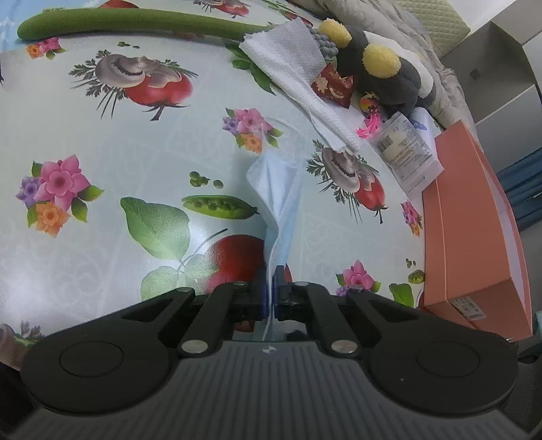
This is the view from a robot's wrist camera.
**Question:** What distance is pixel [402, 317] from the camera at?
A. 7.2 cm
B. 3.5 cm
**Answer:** A

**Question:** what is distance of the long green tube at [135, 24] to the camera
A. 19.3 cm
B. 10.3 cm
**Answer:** A

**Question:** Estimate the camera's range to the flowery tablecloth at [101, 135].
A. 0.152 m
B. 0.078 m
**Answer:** A

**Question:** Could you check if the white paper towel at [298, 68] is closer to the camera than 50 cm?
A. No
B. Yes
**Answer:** B

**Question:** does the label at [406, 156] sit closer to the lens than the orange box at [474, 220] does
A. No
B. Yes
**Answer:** A

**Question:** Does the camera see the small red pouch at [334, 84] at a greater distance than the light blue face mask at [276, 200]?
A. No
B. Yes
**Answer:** B

